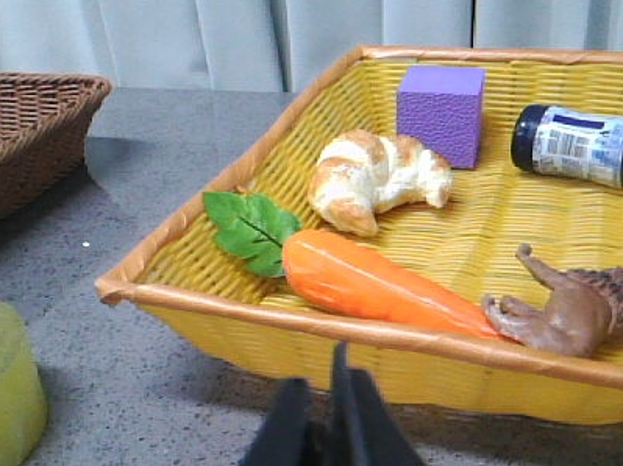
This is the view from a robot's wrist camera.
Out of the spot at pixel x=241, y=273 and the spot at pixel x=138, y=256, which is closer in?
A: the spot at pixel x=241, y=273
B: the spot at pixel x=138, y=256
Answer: B
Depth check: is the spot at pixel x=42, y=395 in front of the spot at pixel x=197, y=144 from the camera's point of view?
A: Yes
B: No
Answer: A
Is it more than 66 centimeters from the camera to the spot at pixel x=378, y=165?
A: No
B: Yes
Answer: A
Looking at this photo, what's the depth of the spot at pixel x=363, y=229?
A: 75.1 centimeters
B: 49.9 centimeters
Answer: B
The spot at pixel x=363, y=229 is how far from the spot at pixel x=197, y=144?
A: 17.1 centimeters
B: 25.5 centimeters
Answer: B
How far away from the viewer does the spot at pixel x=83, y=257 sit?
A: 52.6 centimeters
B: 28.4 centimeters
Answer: A
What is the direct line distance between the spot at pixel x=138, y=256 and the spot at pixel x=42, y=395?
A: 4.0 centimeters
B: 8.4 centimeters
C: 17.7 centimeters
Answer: B
